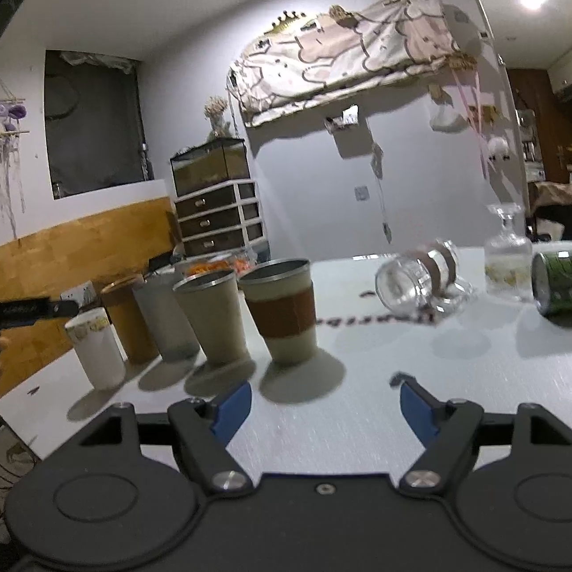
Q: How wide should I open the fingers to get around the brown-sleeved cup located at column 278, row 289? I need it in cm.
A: 6.8 cm
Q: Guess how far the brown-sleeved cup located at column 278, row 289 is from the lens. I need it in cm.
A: 32.5 cm
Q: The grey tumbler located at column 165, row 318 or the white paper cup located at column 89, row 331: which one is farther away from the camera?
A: the grey tumbler
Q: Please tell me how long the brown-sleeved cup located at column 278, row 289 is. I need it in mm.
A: 122 mm
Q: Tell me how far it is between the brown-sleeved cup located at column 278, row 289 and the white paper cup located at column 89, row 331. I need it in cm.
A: 25.6 cm
